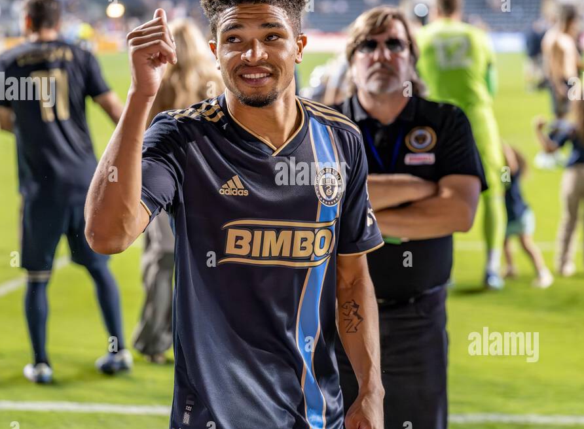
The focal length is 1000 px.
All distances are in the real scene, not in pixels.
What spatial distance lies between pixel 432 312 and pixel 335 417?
1.16m

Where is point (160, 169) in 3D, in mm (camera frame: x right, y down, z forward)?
(-306, -105, 2345)

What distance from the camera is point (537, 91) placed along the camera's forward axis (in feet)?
79.0

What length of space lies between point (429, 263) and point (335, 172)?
124 centimetres

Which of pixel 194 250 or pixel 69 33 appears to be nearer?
pixel 194 250

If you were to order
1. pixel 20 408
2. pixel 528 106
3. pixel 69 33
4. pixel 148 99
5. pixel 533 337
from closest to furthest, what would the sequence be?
pixel 148 99, pixel 20 408, pixel 533 337, pixel 528 106, pixel 69 33

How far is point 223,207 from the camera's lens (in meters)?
2.44

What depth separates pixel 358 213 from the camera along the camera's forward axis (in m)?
2.69

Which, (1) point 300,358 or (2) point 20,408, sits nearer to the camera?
(1) point 300,358

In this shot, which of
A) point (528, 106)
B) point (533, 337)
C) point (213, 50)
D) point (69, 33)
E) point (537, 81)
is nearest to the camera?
point (213, 50)

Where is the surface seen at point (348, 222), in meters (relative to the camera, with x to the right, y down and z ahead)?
(0.15, 0.02, 2.68)

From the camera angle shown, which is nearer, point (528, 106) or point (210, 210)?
point (210, 210)

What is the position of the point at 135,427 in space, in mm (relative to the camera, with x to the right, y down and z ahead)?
(-800, 1092, 5166)

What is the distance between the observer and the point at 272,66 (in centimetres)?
244

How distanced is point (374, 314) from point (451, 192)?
0.99 m

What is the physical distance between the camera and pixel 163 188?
2330 millimetres

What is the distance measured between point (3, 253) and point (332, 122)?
7.44 metres

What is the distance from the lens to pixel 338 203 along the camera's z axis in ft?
8.50

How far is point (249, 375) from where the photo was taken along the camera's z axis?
247 centimetres

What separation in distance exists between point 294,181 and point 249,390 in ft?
1.73

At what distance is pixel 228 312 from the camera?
96.7 inches

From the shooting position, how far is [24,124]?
5665mm

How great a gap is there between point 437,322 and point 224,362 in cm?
144
